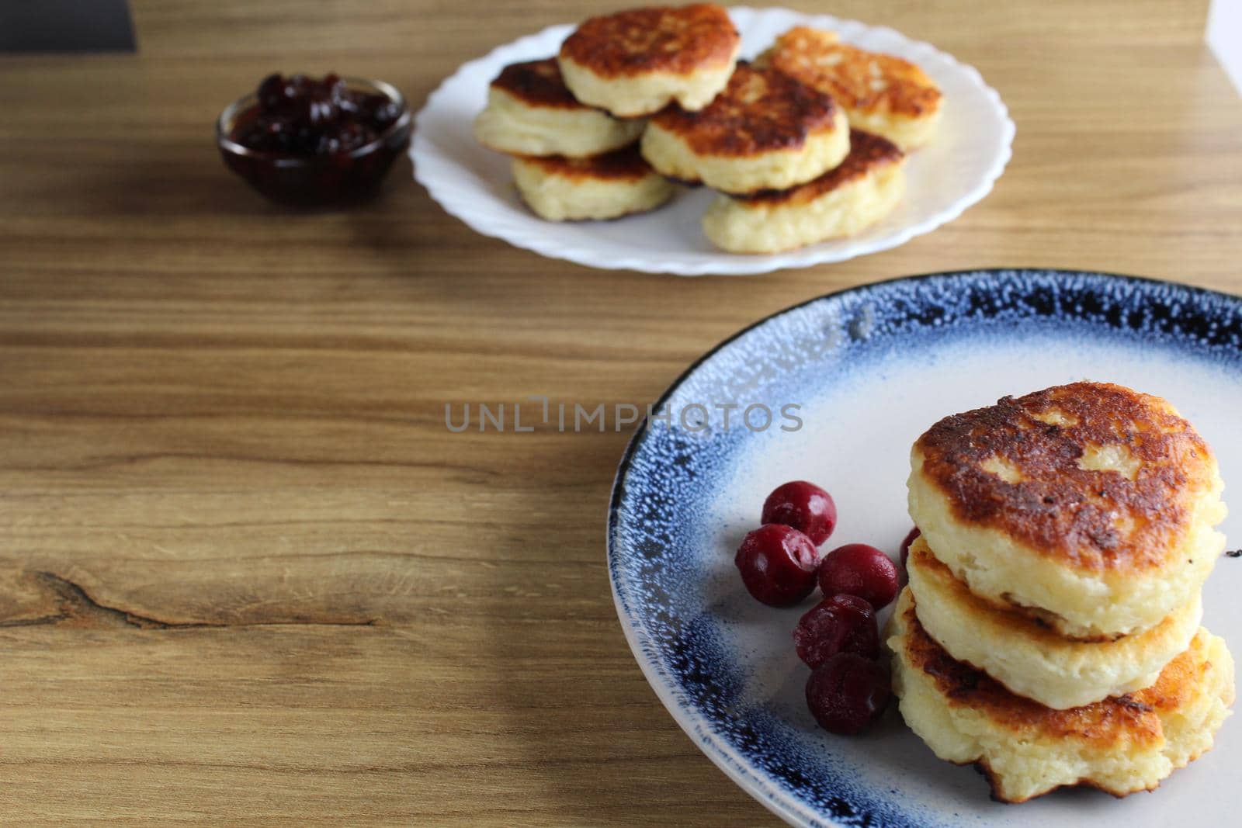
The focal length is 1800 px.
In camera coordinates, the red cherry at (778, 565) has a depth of 0.42 m.
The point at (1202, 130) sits 0.66 m from the camera.
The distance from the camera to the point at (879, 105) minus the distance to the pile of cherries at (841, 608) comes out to 0.20 m.
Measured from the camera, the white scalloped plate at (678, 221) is 0.59 m away.
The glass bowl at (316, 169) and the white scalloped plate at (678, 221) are 0.12 m apart.
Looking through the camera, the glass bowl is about 0.60 m away.
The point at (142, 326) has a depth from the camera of 0.57 m.
